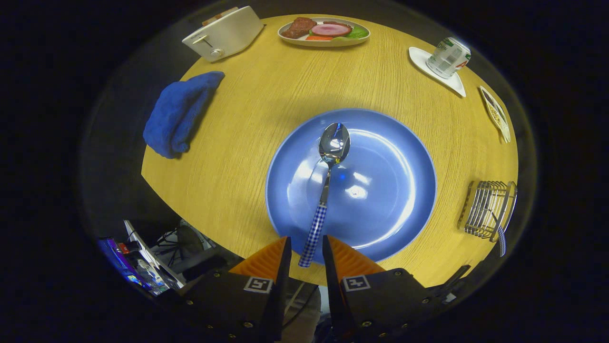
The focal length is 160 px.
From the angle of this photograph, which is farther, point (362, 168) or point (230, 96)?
point (230, 96)

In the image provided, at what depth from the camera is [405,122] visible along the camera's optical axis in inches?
6.90

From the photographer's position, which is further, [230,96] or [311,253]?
[230,96]

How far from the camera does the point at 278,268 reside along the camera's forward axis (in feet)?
0.284

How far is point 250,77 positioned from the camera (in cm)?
21.2

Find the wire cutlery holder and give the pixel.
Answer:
(487, 209)

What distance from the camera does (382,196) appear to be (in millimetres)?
174

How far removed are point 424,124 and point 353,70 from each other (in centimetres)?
14.5

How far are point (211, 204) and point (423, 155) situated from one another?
1.034ft

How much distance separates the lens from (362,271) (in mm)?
80

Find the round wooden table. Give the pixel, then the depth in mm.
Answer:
[247, 124], 209 mm

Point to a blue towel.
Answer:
(179, 114)

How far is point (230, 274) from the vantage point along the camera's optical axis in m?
0.067

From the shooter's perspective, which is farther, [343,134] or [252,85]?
[252,85]

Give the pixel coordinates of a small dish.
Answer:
[496, 114]

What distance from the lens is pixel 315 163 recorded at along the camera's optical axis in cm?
18.3

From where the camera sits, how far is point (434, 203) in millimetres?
141

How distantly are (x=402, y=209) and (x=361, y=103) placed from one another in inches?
6.67

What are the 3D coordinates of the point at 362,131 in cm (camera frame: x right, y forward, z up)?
(6.4, 17.3, 6.4)

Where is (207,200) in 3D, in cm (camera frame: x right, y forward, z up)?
(-16.8, 21.8, -4.4)

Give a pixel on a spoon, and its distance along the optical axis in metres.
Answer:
[328, 176], 0.176 metres

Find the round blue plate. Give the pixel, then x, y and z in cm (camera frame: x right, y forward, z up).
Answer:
[395,190], at (10.6, 17.1, -1.8)

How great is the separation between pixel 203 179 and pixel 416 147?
0.316 m
